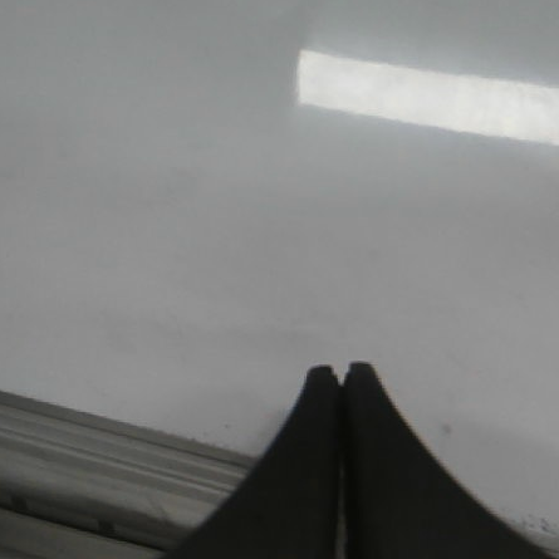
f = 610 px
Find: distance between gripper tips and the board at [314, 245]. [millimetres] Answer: 67 mm from the fingertips.
